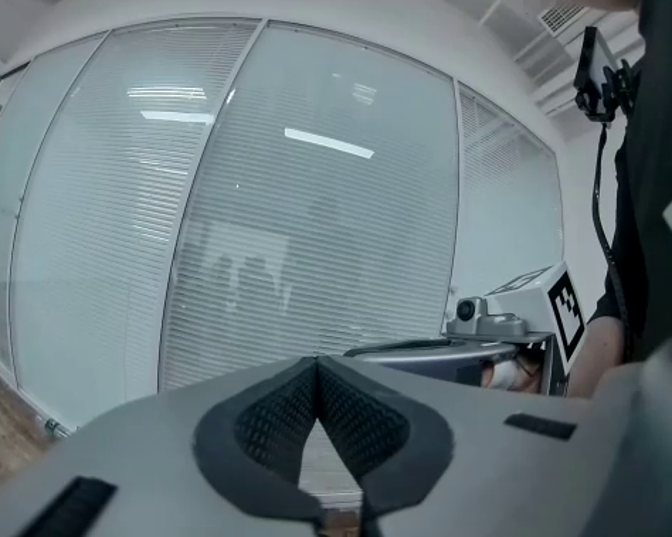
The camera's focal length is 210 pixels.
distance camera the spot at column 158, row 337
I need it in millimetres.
Looks like 616 mm.
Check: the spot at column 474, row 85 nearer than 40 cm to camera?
No.
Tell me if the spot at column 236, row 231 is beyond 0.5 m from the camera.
Yes.
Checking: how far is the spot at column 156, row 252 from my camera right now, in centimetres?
The depth is 63.8 cm.
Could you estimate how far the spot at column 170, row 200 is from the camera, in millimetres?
Somewhere near 643 mm.
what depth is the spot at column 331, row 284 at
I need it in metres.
It's 0.806 m away.
